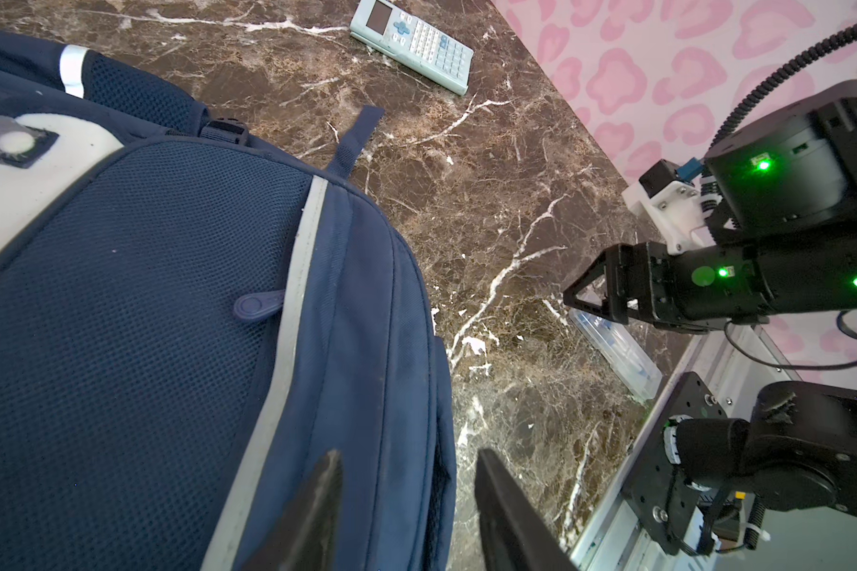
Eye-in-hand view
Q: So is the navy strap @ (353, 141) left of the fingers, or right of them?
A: Left for the navy strap @ (353, 141).
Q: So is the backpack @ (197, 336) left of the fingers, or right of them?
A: Left for the backpack @ (197, 336).
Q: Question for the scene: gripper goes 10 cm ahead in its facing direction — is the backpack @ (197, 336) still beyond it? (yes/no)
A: No.
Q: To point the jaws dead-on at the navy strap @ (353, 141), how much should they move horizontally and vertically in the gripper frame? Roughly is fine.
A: The gripper should go 0.06 m left and 0.06 m up.
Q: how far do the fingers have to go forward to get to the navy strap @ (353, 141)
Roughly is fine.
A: 0.31 m forward.
